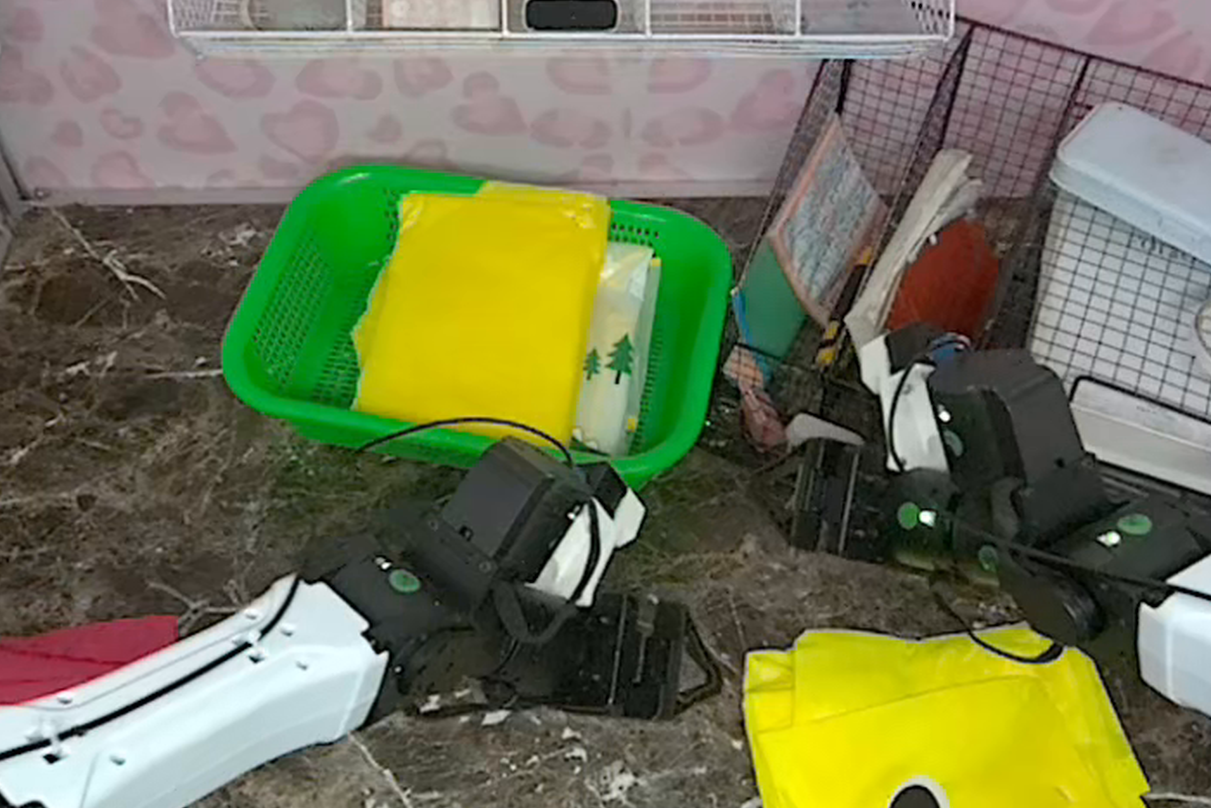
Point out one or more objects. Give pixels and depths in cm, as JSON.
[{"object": "colourful picture book", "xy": [827, 224], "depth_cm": 110.5}]
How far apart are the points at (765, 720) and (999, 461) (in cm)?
31.6
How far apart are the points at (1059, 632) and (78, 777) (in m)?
0.437
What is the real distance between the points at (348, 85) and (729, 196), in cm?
37.2
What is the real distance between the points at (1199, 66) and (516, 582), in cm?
85.4
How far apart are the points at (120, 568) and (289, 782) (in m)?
0.224
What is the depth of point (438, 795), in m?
0.875
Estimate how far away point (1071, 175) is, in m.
0.933
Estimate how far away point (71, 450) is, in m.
1.057
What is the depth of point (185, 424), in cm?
107.6
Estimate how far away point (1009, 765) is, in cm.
87.0
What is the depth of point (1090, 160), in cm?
93.1
